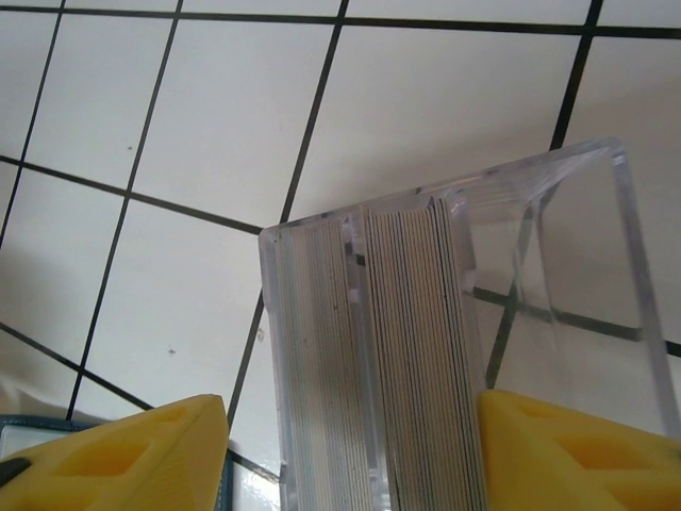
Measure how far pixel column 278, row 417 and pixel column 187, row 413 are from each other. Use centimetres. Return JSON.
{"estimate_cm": 10.5}
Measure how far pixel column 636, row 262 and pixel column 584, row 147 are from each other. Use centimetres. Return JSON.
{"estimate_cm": 4.2}
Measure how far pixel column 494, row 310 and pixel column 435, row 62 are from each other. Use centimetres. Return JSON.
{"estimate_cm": 10.0}
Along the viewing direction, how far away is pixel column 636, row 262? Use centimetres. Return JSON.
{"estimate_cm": 13.6}
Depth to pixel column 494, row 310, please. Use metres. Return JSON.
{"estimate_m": 0.151}
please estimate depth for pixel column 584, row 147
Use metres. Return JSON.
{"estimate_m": 0.144}
